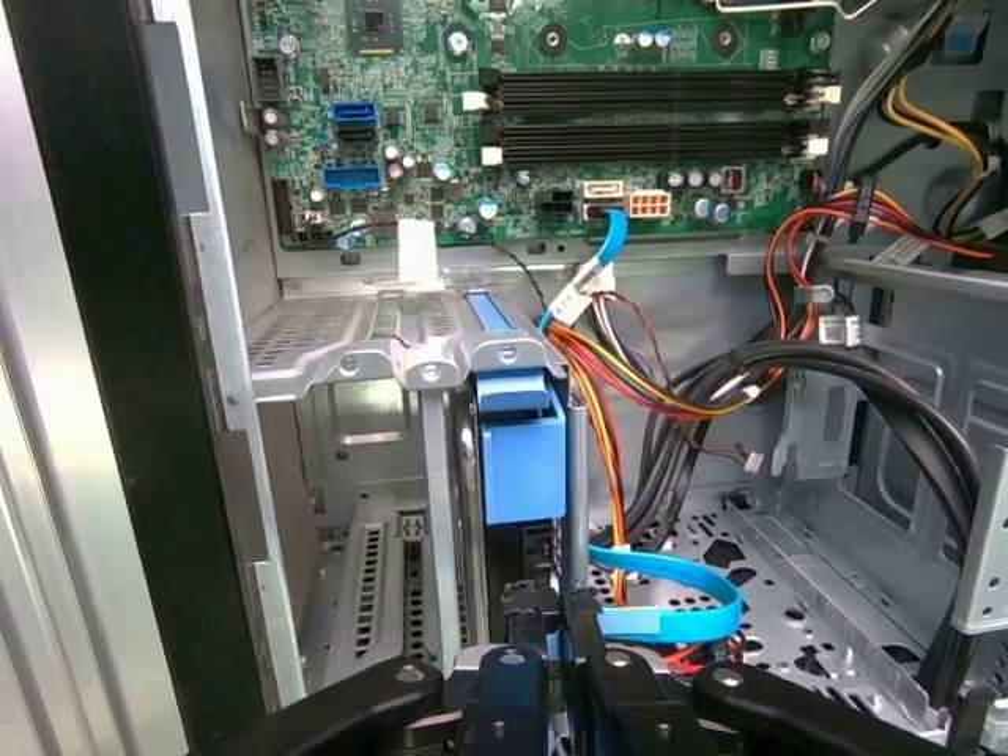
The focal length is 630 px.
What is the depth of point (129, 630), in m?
0.335
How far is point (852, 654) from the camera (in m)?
0.240
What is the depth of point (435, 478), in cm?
16.0
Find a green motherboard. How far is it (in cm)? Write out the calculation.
Position in the image: (463, 114)
Endpoints: (260, 126), (821, 126)
Size in the image = 821 - 260 = 561 px
True size ≈ 23.8 cm
Distance from the camera = focal length · true size / size in the image = 630 · 23.8 / 561 = 26.7 cm
